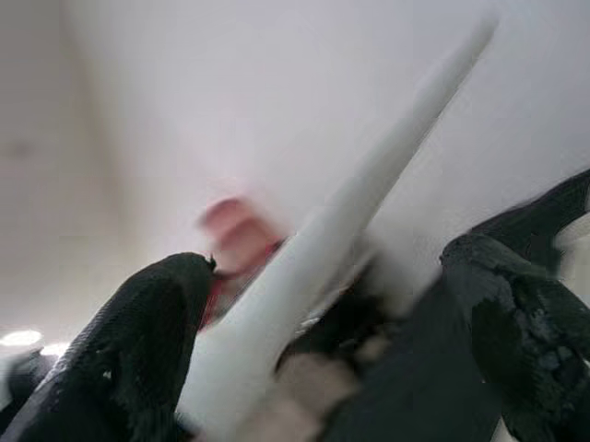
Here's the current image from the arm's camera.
Of the two, the spot at (515, 353) and the spot at (312, 424), the farther is the spot at (312, 424).
The estimated distance from the spot at (515, 353) to the spot at (507, 256) is 0.020 m.
Of the spot at (515, 290) and the spot at (341, 74), the shallower in depth is the spot at (515, 290).
Seen from the camera, the spot at (570, 428) lies at a depth of 0.062 m.
As the crow flies, the spot at (570, 428) to the spot at (278, 50) is 0.847 m.
The camera is separated from the spot at (507, 256) by 0.079 m.
The estimated depth of the spot at (278, 50) from the camera is 0.805 m.
